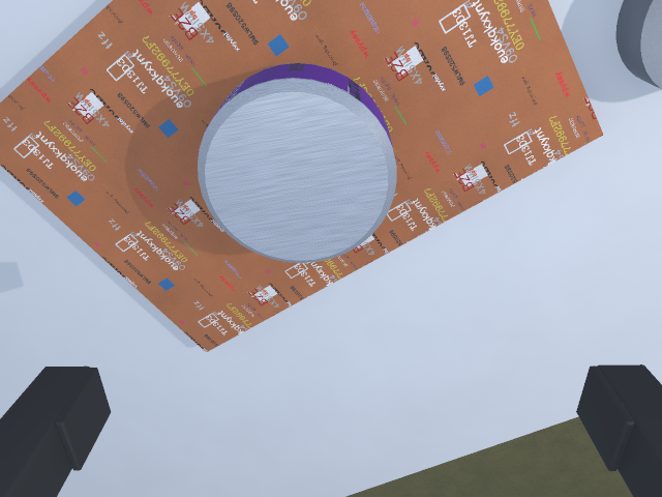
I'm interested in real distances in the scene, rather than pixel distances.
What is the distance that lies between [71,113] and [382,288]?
0.18 meters

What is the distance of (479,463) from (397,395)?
128.9 cm

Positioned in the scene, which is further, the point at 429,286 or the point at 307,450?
the point at 307,450

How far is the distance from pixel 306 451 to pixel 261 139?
0.874 feet

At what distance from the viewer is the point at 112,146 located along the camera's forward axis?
9.45 inches

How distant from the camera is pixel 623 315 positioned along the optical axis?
305mm

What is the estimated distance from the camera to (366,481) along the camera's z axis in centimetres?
39.8

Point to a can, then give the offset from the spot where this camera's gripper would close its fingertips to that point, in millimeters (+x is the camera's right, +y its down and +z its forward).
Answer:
(298, 164), offset (-16, -64, 100)

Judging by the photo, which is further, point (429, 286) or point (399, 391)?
point (399, 391)

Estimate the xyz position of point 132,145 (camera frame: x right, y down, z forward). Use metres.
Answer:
(-0.095, -0.049, 0.240)

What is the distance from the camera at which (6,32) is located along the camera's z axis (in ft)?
0.73

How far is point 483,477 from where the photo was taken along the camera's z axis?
1494 millimetres

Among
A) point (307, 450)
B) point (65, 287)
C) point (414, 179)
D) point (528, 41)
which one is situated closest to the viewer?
point (528, 41)

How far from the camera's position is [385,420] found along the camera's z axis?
0.36m

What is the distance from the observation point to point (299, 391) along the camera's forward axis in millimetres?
345

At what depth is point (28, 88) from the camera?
0.741 feet

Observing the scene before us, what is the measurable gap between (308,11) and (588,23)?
12.2 centimetres

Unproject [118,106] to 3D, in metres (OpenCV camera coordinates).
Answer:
(-0.097, -0.065, 0.230)

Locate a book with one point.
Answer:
[179, 62]
